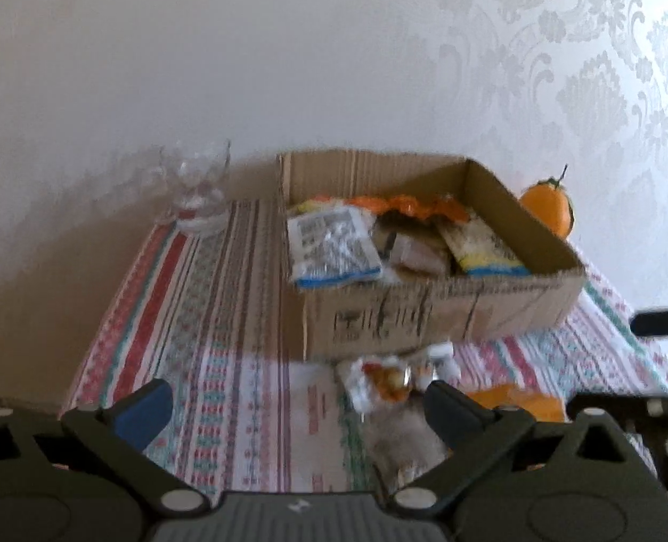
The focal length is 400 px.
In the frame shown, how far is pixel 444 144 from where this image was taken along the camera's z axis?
18.84 inches

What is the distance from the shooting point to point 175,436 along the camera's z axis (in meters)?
0.223

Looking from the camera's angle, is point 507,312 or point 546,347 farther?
point 546,347

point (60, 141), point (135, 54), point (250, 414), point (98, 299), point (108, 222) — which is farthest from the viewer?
point (98, 299)

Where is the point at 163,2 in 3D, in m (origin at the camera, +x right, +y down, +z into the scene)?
(-0.182, -0.307, 0.339)

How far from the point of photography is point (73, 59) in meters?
0.350

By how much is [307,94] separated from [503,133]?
0.866 ft

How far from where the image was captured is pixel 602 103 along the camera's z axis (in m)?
0.454

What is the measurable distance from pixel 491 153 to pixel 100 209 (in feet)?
1.754

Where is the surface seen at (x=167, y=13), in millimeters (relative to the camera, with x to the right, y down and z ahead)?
(-179, -295, 347)

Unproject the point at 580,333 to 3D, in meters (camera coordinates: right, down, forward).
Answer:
(0.249, 0.058, 0.337)

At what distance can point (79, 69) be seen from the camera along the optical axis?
1.179ft

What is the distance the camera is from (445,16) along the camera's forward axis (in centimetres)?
38.7

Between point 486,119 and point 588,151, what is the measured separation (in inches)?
7.73

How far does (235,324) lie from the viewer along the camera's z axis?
12.37 inches

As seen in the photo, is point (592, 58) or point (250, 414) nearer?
point (250, 414)

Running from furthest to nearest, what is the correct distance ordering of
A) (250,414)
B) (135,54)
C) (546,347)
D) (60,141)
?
(60,141) > (135,54) > (546,347) > (250,414)

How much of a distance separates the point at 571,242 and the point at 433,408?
59.9cm

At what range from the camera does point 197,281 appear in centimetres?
35.8

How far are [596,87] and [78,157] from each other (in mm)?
729

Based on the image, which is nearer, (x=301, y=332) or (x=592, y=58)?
(x=301, y=332)

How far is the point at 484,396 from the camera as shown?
0.753ft

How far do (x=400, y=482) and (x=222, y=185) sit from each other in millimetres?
351
